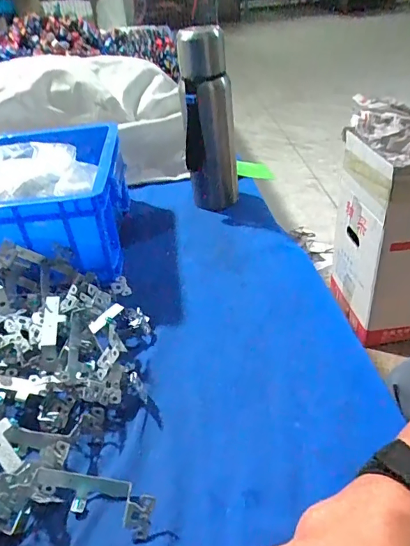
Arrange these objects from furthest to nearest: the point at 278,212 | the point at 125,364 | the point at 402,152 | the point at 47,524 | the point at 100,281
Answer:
the point at 278,212 > the point at 402,152 > the point at 100,281 > the point at 125,364 > the point at 47,524

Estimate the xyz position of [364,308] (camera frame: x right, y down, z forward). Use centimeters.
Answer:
(43.5, 9.6, 116.3)

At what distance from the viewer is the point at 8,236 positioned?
48.2cm

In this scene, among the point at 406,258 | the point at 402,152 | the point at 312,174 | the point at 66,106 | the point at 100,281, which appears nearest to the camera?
the point at 100,281

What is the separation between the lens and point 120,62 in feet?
2.587

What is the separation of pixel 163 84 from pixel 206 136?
0.265 metres

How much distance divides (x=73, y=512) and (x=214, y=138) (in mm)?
506

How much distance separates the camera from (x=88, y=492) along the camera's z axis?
0.324 metres

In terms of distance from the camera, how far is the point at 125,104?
2.631 feet

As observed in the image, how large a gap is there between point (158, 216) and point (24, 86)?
1.223 feet

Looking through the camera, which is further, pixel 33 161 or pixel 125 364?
pixel 33 161

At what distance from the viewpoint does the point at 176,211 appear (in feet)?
2.222

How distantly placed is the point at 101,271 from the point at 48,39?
4.233 feet

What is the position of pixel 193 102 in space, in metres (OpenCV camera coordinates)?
(-0.015, -0.230, 0.573)

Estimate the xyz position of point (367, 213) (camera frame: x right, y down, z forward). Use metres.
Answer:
(0.418, -0.153, 1.093)

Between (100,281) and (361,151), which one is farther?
(361,151)

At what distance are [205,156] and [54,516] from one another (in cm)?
50.8

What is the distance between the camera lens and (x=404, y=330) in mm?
1209

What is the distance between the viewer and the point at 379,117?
1.159 metres

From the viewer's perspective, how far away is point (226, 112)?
623mm

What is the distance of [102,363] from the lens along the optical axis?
385mm

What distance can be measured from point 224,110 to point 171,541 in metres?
0.531

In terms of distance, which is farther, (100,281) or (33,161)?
(33,161)
